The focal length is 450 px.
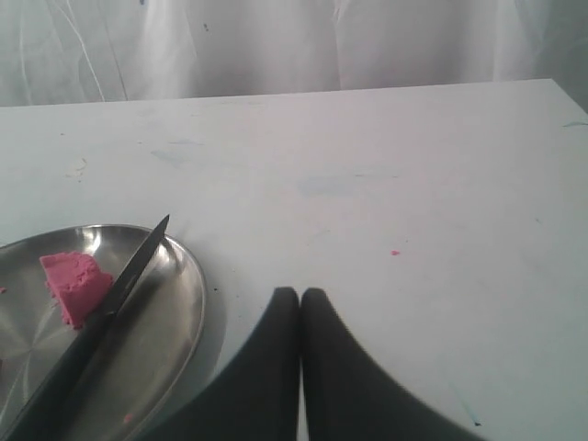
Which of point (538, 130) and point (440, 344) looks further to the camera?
point (538, 130)

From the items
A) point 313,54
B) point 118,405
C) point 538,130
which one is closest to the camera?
point 118,405

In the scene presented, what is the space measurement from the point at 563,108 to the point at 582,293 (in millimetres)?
327

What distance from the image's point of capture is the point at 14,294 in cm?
36.1

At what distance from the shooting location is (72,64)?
2.560 feet

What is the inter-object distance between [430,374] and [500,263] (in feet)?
0.393

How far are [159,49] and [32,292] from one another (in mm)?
505

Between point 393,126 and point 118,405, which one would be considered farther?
point 393,126

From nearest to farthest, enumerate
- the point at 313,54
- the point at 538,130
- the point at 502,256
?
the point at 502,256, the point at 538,130, the point at 313,54

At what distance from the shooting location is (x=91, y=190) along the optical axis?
50.4cm

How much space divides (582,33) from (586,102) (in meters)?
0.099

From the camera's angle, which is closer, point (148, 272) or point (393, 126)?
point (148, 272)

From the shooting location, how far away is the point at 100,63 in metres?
0.775

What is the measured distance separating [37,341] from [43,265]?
5.9cm

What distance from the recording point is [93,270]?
353mm

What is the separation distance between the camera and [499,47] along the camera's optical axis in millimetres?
681

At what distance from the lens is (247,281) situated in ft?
1.176

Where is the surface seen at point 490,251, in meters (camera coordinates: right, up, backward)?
(0.157, -0.040, -0.362)

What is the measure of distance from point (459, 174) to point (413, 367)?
23.9 centimetres

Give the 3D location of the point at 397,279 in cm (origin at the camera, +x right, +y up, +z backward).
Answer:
(7.9, -6.0, -34.5)

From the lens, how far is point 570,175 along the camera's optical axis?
438mm

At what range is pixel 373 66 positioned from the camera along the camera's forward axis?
728 millimetres

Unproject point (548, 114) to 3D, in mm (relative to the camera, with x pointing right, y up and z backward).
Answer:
(308, 104, -552)
